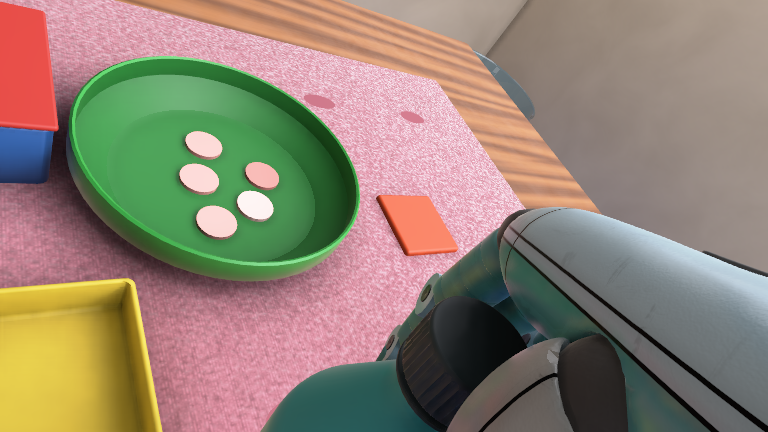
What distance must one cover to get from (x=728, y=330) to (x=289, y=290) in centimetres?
39.0

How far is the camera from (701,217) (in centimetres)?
215.0

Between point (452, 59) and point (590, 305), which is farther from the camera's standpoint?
point (452, 59)

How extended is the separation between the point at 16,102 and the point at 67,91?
0.119 metres

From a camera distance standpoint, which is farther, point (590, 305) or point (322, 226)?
point (322, 226)

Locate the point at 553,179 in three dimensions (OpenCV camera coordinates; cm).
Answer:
(32.5, -7.0, 91.3)

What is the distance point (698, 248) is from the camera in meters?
2.160

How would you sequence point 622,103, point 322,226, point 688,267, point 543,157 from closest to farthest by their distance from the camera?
point 688,267 → point 322,226 → point 543,157 → point 622,103

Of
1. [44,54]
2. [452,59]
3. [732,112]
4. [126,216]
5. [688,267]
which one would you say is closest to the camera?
[688,267]

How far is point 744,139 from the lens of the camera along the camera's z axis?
2.026 metres

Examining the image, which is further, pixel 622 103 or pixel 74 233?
pixel 622 103

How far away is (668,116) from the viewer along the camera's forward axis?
2.250 meters

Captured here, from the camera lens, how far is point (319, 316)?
42.7 cm

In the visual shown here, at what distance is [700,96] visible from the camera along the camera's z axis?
84.61 inches

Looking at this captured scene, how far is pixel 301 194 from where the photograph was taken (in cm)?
51.7

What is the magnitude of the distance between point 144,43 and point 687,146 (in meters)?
2.348

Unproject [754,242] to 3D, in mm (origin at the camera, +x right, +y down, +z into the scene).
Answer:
(1558, 111, 2003)

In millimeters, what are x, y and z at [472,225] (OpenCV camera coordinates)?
(121, 13, 654)

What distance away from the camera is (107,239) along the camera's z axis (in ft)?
1.216

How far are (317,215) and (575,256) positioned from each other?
0.416 meters

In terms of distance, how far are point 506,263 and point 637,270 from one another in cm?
4.2

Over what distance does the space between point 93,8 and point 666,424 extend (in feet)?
2.136

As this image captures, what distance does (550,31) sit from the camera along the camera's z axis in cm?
271.5
